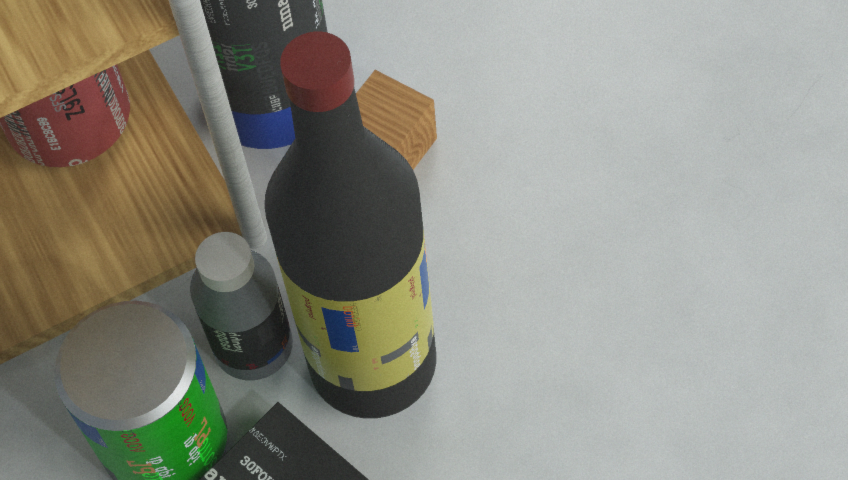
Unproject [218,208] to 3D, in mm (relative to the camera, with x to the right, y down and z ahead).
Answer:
(-127, -19, 962)

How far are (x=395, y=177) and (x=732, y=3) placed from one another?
0.391 metres

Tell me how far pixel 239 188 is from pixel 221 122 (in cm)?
6.9

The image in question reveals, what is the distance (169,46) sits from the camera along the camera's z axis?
1.040m

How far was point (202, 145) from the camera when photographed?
3.231 ft

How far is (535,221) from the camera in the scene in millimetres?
961

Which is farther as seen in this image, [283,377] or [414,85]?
[414,85]

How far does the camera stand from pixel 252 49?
90.4cm

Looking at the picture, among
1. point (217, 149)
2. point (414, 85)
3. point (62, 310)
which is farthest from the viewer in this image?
point (414, 85)

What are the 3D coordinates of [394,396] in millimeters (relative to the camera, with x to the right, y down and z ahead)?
(-17, 89, 882)

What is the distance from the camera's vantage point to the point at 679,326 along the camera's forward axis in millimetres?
921

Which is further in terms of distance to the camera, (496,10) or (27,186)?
(496,10)

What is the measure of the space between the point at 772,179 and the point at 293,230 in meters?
0.363

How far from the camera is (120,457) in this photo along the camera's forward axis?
0.827 m

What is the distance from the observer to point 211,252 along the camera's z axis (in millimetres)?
836

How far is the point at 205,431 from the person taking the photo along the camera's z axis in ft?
2.785

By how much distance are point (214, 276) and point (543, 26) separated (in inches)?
12.70
